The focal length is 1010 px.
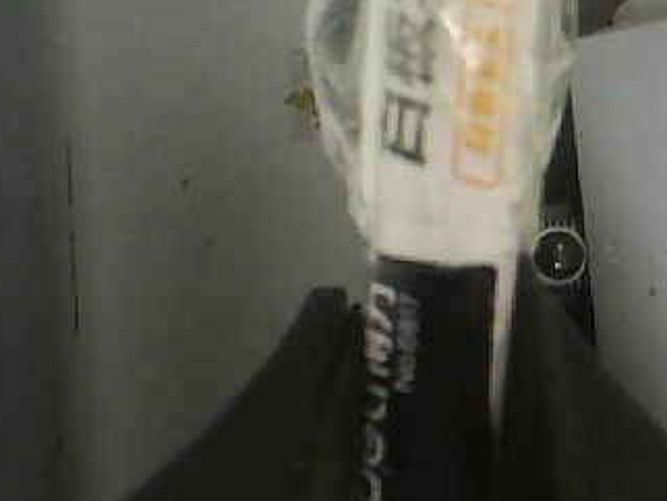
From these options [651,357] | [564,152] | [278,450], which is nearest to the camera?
[278,450]

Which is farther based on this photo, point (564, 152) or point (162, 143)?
point (162, 143)

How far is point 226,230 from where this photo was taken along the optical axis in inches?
41.42

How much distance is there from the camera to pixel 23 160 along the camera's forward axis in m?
1.063

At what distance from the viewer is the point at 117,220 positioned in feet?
3.471

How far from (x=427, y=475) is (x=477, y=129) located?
3.5 cm

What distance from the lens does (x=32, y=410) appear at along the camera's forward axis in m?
1.064

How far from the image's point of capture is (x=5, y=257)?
1.064 m

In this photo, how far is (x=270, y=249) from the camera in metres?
1.050

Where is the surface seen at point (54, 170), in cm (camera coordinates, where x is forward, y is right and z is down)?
(106.1, -28.0, -8.3)

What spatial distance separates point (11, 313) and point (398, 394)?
1.013m

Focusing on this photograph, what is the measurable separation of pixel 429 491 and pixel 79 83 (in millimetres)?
1010

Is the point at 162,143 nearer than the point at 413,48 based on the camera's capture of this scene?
No

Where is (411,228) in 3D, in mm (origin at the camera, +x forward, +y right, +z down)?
(101, 8, -2)

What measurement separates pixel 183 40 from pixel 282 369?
0.990 m

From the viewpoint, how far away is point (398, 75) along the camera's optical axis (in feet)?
0.323

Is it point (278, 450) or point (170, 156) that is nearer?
point (278, 450)

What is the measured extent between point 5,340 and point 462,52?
103.1cm

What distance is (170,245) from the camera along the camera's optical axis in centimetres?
105.5

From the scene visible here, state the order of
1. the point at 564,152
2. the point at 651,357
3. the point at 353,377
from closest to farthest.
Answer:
1. the point at 353,377
2. the point at 651,357
3. the point at 564,152

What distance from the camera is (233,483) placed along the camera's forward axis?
80 mm

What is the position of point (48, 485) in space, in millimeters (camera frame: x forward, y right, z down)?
(1064, -274, 225)

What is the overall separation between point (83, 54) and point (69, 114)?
63mm
